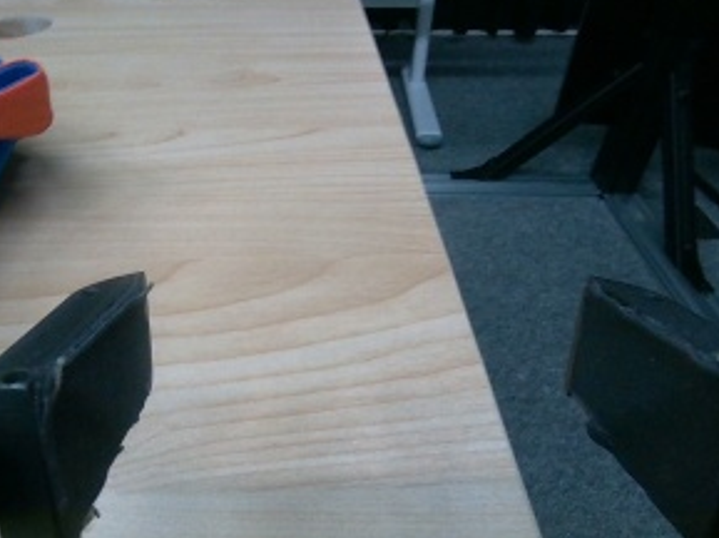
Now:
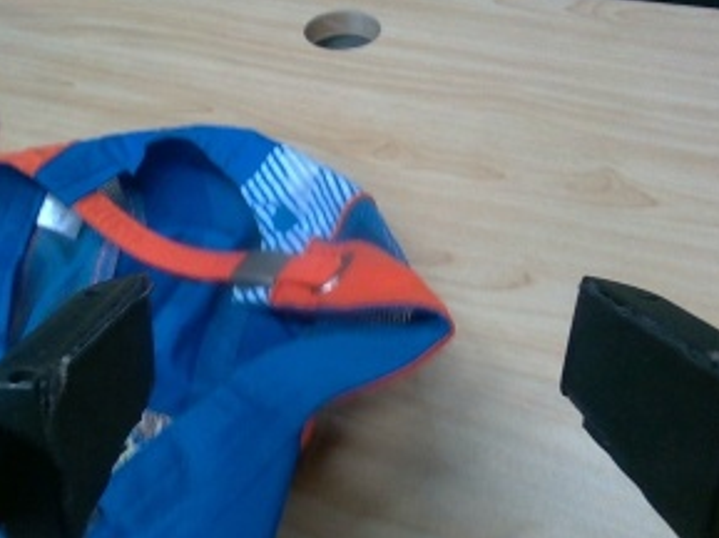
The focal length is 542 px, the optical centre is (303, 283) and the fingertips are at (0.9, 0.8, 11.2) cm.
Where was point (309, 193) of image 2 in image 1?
out of view
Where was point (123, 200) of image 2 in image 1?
out of view
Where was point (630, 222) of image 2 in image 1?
[261, 91]
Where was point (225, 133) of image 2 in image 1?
out of view
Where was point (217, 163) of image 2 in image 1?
out of view
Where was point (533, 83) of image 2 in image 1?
[183, 35]
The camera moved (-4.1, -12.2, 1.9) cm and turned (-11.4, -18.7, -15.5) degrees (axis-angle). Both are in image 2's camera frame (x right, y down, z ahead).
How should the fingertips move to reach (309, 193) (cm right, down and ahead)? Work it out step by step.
Same point in image 1: out of view, so can't triangulate
Estimated depth: about 20.0 cm
Right of the camera = (x - centre x) * depth / focal length = (309 - 303) * 20.0 / 542 = 0.2 cm
Down from the camera = (y - centre y) * depth / focal length = (193 - 283) * 20.0 / 542 = -3.3 cm
From the fingertips = (right, down, depth) - fingertips = (0.2, -3.3, 20.0) - (0.9, 0.8, 11.2) = (-0.7, -4.1, 8.8) cm
Is that point where the fingertips would close? no
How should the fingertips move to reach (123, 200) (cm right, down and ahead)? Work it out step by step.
Same point in image 1: out of view, so can't triangulate
Estimated depth: about 22.8 cm
Right of the camera = (x - centre x) * depth / focal length = (123 - 303) * 22.8 / 542 = -7.6 cm
Down from the camera = (y - centre y) * depth / focal length = (200 - 283) * 22.8 / 542 = -3.5 cm
From the fingertips = (right, down, depth) - fingertips = (-7.6, -3.5, 22.8) - (0.9, 0.8, 11.2) = (-8.5, -4.3, 11.6) cm
Is that point where the fingertips would close? no
